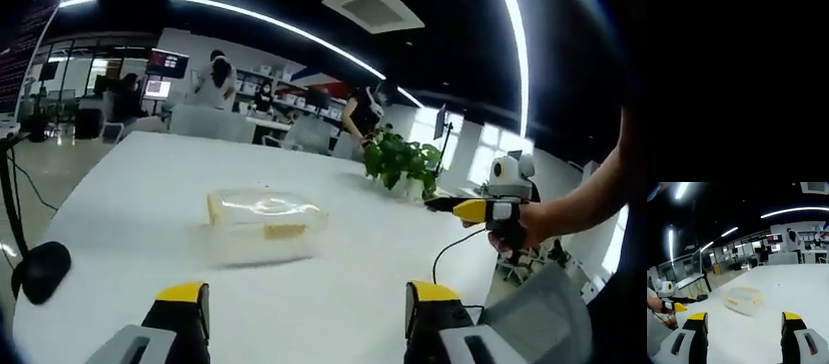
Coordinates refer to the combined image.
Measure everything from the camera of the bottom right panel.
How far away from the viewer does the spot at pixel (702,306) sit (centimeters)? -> 44.8 centimeters
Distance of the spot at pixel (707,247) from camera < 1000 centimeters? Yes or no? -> Yes
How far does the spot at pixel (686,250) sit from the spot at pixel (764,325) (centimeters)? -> 609.0 centimeters
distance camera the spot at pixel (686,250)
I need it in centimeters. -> 470.3 centimeters
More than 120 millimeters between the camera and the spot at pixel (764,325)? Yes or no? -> Yes
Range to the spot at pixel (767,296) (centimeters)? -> 39.8 centimeters
